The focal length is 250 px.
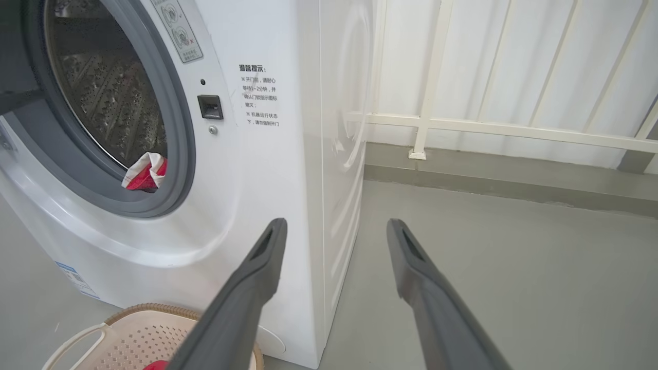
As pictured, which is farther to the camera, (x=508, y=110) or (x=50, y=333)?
(x=508, y=110)

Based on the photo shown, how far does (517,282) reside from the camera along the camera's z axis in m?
0.659

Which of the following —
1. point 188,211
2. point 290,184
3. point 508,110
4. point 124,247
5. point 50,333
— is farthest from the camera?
point 508,110

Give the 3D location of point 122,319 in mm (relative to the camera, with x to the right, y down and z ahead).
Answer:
(-355, 196, 426)

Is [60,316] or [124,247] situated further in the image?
[60,316]

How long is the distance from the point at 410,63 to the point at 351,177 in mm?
823

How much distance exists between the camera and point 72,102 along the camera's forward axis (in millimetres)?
417

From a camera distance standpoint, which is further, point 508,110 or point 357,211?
point 508,110

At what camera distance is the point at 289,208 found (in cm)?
26.3

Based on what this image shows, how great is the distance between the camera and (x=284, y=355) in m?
0.465

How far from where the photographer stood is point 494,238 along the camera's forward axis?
80.5cm

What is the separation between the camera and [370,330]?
21.78 inches

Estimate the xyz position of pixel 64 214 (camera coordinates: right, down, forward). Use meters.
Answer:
(-0.459, 0.014, 0.425)

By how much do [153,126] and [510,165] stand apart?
4.342ft

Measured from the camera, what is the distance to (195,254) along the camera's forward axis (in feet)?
1.208

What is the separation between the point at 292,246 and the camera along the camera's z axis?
292 millimetres

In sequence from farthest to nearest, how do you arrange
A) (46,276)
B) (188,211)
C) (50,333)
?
(46,276) > (50,333) > (188,211)

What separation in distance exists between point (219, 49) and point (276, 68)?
4.9 centimetres

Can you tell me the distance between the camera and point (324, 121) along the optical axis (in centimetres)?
26.4

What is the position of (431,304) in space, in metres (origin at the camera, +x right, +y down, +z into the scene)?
(0.029, 0.028, 0.071)

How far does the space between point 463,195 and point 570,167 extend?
53.4cm

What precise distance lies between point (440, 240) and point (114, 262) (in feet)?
2.707

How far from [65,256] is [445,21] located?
4.115ft
